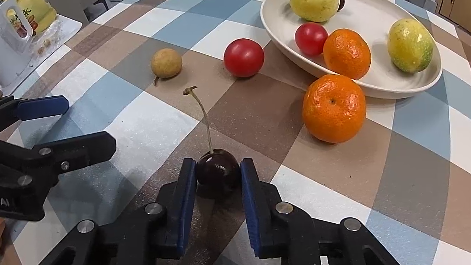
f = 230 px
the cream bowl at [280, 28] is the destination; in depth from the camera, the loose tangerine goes farther
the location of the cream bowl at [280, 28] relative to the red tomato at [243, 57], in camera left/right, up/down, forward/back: 4.4cm right, 4.4cm up and 4.7cm forward
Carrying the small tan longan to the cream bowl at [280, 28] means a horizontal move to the right in the frame.
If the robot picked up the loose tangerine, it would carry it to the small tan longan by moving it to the left in the frame.
